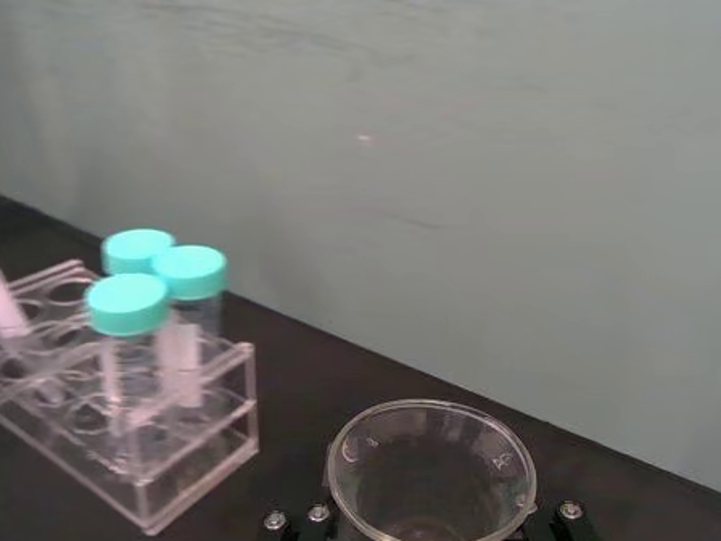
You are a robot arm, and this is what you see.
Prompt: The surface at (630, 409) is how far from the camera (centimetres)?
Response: It's about 68.1cm away.

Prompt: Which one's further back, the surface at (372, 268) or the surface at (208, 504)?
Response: The surface at (372, 268) is deeper.

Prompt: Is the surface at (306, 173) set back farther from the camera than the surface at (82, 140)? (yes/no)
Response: No.

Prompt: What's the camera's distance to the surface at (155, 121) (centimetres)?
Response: I'd say 96.3cm.

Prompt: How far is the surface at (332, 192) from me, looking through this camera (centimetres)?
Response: Roughly 80.9cm from the viewpoint.

